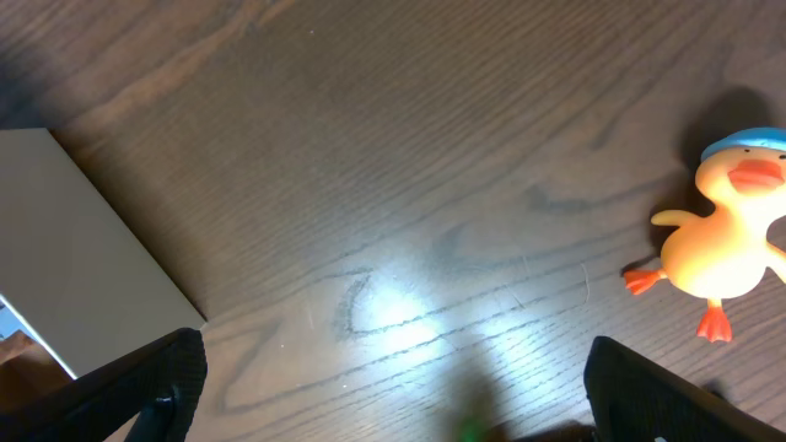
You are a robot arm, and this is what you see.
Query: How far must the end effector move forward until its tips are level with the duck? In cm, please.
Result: 13.0
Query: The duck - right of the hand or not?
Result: yes
